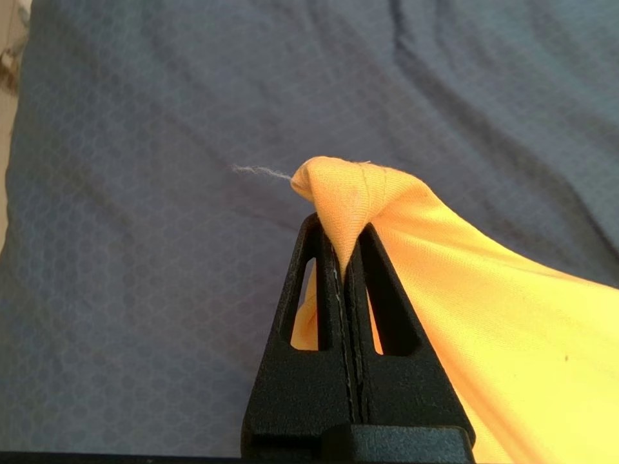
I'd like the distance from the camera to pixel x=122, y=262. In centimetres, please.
Close to 18.9 centimetres.
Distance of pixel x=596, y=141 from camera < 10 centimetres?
Nope
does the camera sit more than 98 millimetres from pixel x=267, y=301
Yep
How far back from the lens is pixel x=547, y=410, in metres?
Looks like 0.197 metres.
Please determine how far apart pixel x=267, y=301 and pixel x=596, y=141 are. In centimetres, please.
Close to 21.9 centimetres.
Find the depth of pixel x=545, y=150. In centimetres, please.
The camera is 24.7 centimetres from pixel x=545, y=150.
